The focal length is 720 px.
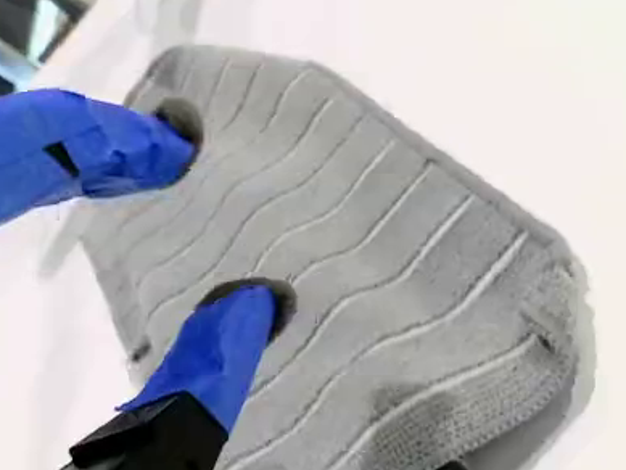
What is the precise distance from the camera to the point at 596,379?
6.34 inches

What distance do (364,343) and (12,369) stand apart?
22.9 centimetres

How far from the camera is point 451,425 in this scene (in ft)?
0.502

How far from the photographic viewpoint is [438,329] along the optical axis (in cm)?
17.1

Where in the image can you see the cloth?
[350,301]

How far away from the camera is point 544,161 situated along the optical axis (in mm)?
194

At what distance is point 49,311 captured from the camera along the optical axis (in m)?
0.343

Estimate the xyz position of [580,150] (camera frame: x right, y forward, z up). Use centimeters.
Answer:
(7.0, 18.9, 2.2)

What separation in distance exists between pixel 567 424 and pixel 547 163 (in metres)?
0.069

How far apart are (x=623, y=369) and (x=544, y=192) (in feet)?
0.168

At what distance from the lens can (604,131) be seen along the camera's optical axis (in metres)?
0.187

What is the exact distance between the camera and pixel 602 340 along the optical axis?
0.536 ft

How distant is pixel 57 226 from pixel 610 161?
0.925ft

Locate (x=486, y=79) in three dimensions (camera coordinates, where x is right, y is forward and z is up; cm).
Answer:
(5.3, 22.1, 4.8)

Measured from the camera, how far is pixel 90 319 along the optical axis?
315 millimetres
